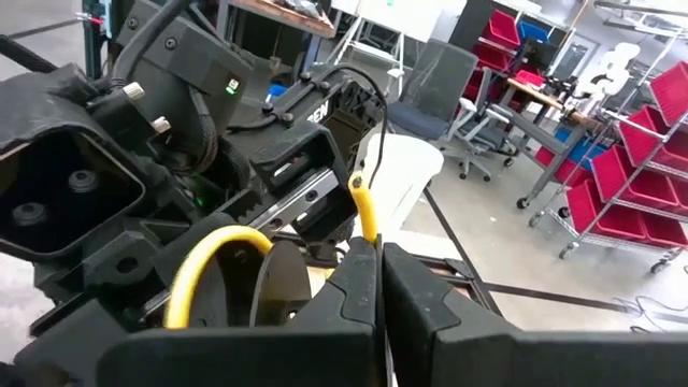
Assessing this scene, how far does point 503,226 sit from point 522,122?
1229mm

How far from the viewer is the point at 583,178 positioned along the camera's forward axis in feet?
9.793

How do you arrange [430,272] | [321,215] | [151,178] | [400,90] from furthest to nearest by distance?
[400,90]
[321,215]
[151,178]
[430,272]

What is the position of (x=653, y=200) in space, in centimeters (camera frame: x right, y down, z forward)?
(235.4, 3.6, 264.0)

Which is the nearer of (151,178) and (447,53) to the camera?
(151,178)

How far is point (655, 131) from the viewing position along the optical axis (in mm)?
2404

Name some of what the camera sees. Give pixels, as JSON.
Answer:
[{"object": "cord", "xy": [367, 215]}]

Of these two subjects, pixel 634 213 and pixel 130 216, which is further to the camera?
pixel 634 213

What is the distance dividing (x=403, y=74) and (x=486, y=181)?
1449mm

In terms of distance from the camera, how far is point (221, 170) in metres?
0.230

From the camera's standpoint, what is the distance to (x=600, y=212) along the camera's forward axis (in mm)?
2681

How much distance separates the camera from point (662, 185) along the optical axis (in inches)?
105.95

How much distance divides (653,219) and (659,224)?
0.082 meters

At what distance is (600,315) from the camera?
2346 mm

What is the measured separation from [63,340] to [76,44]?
12.931 ft

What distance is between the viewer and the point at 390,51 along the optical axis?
4889 mm

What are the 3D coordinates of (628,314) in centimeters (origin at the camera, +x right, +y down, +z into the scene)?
(202.6, 85.1, 247.1)

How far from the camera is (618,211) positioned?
2.812 metres
